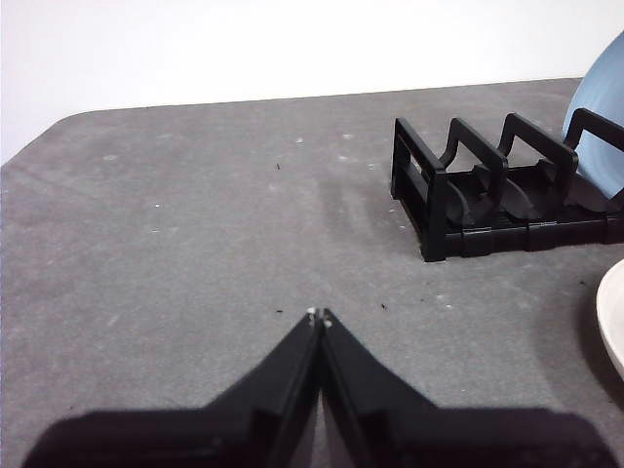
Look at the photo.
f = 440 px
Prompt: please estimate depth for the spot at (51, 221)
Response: about 43 cm

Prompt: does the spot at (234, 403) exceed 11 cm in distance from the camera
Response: nope

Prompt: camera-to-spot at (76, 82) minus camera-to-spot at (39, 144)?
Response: about 10 cm

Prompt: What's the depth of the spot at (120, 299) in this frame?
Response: about 32 cm

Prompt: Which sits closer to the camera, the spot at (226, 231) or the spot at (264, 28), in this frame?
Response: the spot at (226, 231)

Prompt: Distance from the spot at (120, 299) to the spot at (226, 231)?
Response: about 11 cm

